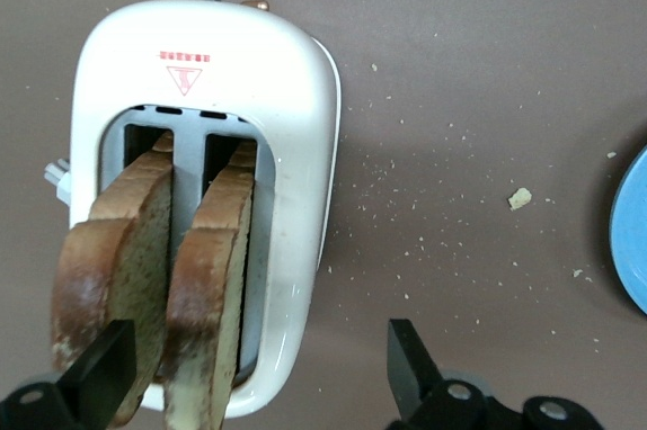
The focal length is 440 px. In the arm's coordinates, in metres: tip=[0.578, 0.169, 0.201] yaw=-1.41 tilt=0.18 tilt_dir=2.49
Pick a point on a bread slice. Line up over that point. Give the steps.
Bread slice: pixel (112, 275)
Spot straight below the gripper: (282, 269)
Error right in the picture: about -0.053 m
Error up in the picture: about 0.025 m
Picture right, in the arm's axes = (cos(yaw), sin(yaw)) = (cos(-1.41), sin(-1.41)) = (0.160, -0.987)
Picture up, in the arm's axes = (-sin(yaw), cos(yaw)) = (0.987, 0.160)
Move = error right * picture right + error up * picture up = -0.053 * (0.160, -0.987) + 0.025 * (0.987, 0.160) = (0.016, 0.056) m
Target = tip + move = (0.578, 0.169) + (0.016, 0.056) = (0.594, 0.225) m
Distance to move = sqrt(0.016^2 + 0.056^2) = 0.058 m
Lined up to begin with (within 0.02 m)? 0.058 >= 0.02, so no
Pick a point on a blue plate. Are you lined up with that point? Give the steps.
Blue plate: pixel (628, 224)
Spot straight below the gripper: (282, 269)
Error right in the picture: about 0.245 m
Error up in the picture: about -0.025 m (measured in the arm's xy plane; from this camera angle, the point appears above the landing spot)
Picture right, in the arm's axes = (cos(yaw), sin(yaw)) = (cos(-1.41), sin(-1.41)) = (0.160, -0.987)
Picture up, in the arm's axes = (-sin(yaw), cos(yaw)) = (0.987, 0.160)
Move = error right * picture right + error up * picture up = 0.245 * (0.160, -0.987) + (-0.025) * (0.987, 0.160) = (0.015, -0.246) m
Target = tip + move = (0.578, 0.169) + (0.015, -0.246) = (0.593, -0.077) m
Distance to move = sqrt(0.015^2 + (-0.246)^2) = 0.246 m
Lined up (within 0.02 m)? 0.246 >= 0.02, so no
